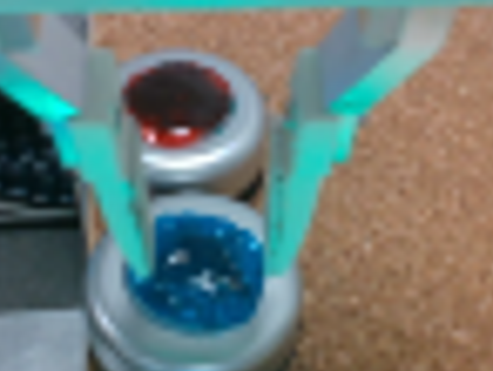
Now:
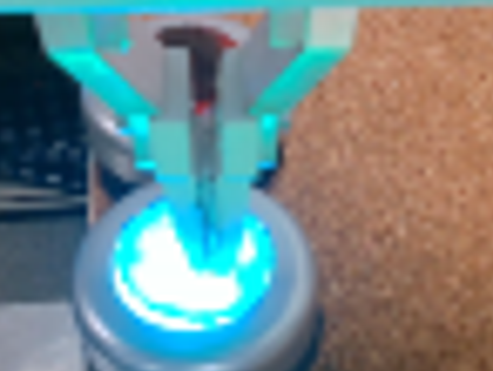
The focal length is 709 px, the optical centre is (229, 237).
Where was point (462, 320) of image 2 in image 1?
[420, 327]
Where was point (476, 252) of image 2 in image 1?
[432, 268]
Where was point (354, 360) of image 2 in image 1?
[326, 361]
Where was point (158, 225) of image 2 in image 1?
moved
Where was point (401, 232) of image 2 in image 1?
[368, 250]
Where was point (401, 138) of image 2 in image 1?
[368, 166]
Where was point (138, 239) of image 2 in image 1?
moved
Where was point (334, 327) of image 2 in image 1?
[308, 331]
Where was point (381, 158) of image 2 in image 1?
[350, 183]
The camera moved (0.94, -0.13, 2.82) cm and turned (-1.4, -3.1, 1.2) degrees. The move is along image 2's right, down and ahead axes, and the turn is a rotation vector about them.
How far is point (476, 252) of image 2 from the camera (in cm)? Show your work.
Same point in image 1: (432, 268)
Lens distortion: small
With the camera's turn undone = (432, 268) rotated by (1.4, 3.1, -1.2) degrees = (474, 246)
Disparity in y = 246 - 252 = -6 px, too small to triangulate
Depth ≈ 23.4 cm
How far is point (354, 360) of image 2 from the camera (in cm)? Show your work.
Same point in image 1: (326, 361)
Lens distortion: small
With the camera's turn undone = (326, 361) rotated by (1.4, 3.1, -1.2) degrees = (367, 342)
Disparity in y = 342 - 360 = -18 px
Pixels from centre = 342 - 237 = 105 px
Depth = (focal length · move down - pixels from centre · move ahead) / disparity = (709 · (-0.13) - 105 · 2.82) / (-18) = (-92.17 - 296.1) / (-18) = -388.27 / (-18) = 21.6 cm
